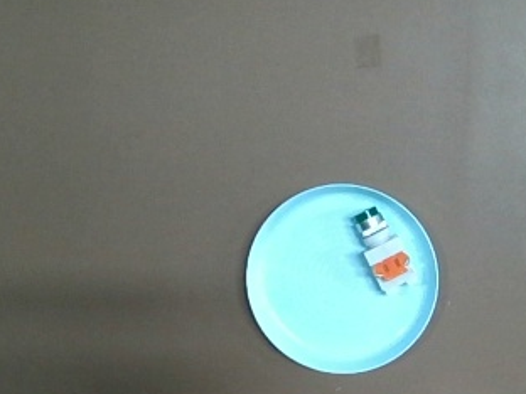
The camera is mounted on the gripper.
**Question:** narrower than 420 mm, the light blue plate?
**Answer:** yes

